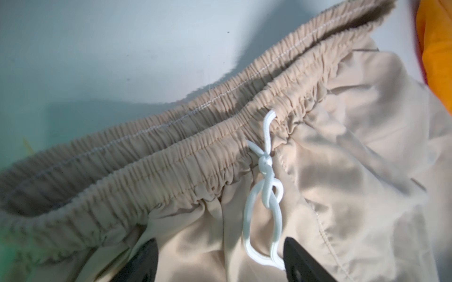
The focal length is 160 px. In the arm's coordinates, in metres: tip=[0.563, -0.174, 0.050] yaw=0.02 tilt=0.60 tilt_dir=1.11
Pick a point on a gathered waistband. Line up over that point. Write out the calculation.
Gathered waistband: pixel (145, 146)
Where the gripper would land: (207, 227)
Offset right in the image ≈ -0.045 m
Offset up in the image ≈ 0.056 m
Image right, in the arm's axes = (cos(yaw), sin(yaw)) = (cos(0.02), sin(0.02)) = (1.000, 0.020)
Image up, in the arm's axes = (-sin(yaw), cos(yaw)) = (-0.020, 1.000)
Move = offset right × image right + offset up × image up = -0.045 × (1.000, 0.020) + 0.056 × (-0.020, 1.000) = (-0.046, 0.055) m
New position = tip + move = (0.563, -0.174) + (-0.046, 0.055) = (0.517, -0.119) m
Distance to move = √((-0.046)² + 0.055²) = 0.072 m
Lined up to begin with (within 0.02 m)? 0.072 ≥ 0.02, so no
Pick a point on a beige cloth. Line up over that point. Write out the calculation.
Beige cloth: pixel (186, 149)
Where the gripper would land: (207, 227)
Offset right in the image ≈ -0.017 m
Offset up in the image ≈ 0.054 m
Image right, in the arm's axes = (cos(yaw), sin(yaw)) = (cos(0.02), sin(0.02)) = (1.000, 0.020)
Image up, in the arm's axes = (-sin(yaw), cos(yaw)) = (-0.020, 1.000)
Move = offset right × image right + offset up × image up = -0.017 × (1.000, 0.020) + 0.054 × (-0.020, 1.000) = (-0.018, 0.054) m
New position = tip + move = (0.563, -0.174) + (-0.018, 0.054) = (0.545, -0.120) m
Distance to move = √((-0.018)² + 0.054²) = 0.057 m
Lined up to begin with (within 0.02 m)? 0.057 ≥ 0.02, so no
